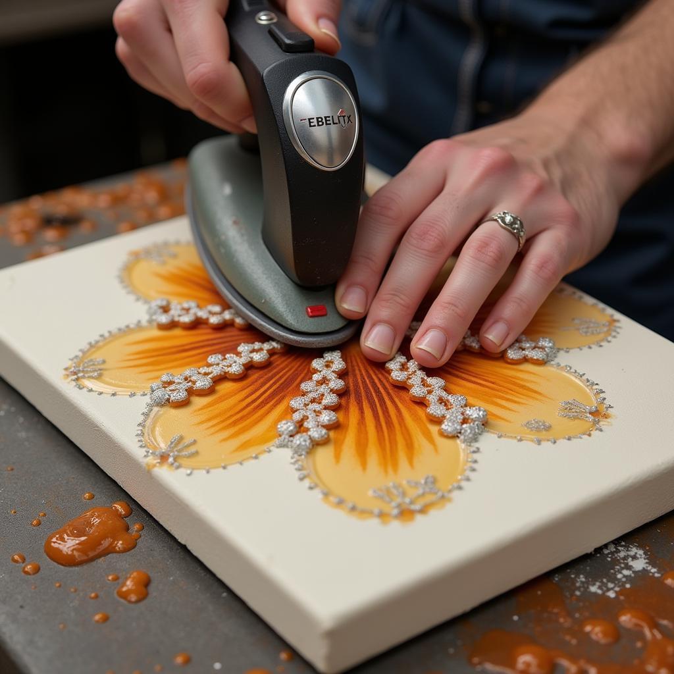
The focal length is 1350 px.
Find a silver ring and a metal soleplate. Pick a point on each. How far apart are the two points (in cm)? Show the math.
Silver ring: pixel (509, 226), depth ≈ 62.1 cm
Metal soleplate: pixel (248, 253), depth ≈ 63.0 cm
Gap in the image plane ≈ 12.2 cm
Depth gap = 63.0 - 62.1 = 0.9 cm
Straight-line distance = √(gap in the image plane² + depth gap²) = √(12.2² + 0.9²) = 12.2 cm
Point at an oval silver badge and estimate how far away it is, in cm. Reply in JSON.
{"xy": [321, 119], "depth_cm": 57.4}
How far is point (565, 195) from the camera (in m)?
0.650
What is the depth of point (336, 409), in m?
0.578
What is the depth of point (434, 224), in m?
0.619
